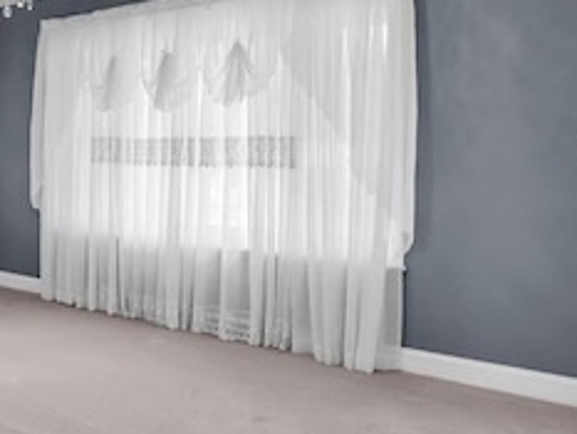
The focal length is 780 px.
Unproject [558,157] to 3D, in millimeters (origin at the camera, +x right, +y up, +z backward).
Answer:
(1285, 312, -4241)

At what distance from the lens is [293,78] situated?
4.86 metres

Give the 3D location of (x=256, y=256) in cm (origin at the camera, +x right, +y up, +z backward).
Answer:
(-23, -24, -506)

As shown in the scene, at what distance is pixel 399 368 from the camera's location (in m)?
4.73

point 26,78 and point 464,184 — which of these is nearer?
point 464,184

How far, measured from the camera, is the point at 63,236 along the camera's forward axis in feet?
19.7

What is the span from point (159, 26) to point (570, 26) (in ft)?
8.57

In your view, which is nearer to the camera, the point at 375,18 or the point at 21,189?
the point at 375,18

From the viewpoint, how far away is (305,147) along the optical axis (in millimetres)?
4844

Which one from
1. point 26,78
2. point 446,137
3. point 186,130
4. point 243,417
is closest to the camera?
point 243,417

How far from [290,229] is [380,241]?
59cm

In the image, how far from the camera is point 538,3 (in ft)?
13.8

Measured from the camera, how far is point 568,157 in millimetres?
4218

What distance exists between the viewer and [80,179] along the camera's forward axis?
587 cm

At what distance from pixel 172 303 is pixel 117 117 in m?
1.43

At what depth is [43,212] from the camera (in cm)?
611

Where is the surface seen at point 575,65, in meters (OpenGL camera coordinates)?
(1.35, 0.75, -4.15)

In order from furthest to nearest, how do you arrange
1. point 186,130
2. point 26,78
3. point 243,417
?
point 26,78 > point 186,130 > point 243,417

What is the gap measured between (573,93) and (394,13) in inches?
38.9

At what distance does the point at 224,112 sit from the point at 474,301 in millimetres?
1885

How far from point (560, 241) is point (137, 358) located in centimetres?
235

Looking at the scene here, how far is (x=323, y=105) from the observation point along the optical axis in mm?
4767
